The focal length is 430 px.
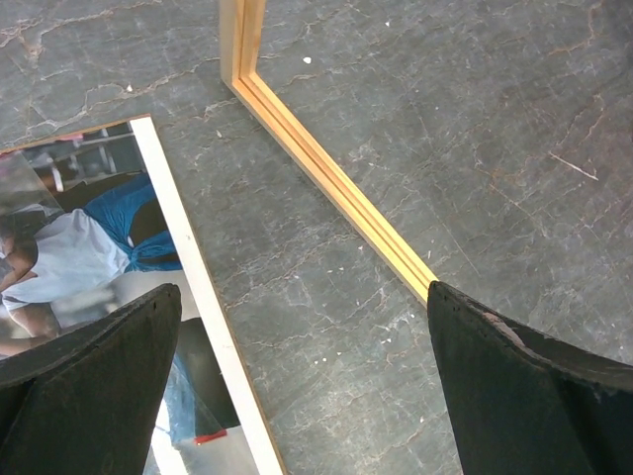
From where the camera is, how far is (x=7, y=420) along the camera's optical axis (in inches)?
2.43

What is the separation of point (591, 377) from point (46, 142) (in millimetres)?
358

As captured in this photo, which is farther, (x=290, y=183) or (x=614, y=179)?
(x=614, y=179)

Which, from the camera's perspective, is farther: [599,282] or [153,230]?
[599,282]

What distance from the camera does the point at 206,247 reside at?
34.1 cm

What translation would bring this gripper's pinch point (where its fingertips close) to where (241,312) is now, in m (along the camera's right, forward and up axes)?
(-0.055, 0.192, -0.041)

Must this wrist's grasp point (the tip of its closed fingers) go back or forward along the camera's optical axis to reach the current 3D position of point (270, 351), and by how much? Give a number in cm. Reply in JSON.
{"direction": "forward", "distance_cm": 19.3}

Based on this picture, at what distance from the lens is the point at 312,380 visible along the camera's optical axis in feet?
1.14

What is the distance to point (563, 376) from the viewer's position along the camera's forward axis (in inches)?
2.83

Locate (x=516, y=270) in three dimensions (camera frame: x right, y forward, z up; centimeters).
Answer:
(19.7, 42.4, -3.3)

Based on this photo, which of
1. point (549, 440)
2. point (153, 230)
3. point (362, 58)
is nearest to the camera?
point (549, 440)

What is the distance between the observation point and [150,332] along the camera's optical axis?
0.388ft

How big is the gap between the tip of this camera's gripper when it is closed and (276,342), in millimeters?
209

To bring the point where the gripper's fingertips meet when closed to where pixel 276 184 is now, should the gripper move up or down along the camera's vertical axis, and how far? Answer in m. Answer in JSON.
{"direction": "up", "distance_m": 0.064}

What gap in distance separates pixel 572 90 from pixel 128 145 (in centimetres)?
47.0

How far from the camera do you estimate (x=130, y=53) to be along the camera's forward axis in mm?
345

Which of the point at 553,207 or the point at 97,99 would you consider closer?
the point at 97,99

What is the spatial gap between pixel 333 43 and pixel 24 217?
30.0 cm

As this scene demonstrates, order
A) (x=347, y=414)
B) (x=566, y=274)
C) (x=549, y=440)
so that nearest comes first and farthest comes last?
(x=549, y=440)
(x=347, y=414)
(x=566, y=274)

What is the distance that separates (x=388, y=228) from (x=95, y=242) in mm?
236

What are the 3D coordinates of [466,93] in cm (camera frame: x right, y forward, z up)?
(15.3, 43.9, 14.7)

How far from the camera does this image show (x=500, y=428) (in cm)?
9.4

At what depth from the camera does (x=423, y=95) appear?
1.388 ft

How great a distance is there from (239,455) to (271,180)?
219 mm

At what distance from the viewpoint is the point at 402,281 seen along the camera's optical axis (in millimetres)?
382

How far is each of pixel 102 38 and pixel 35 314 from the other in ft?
0.73

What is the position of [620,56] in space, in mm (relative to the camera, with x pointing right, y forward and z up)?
(363, 514, 216)
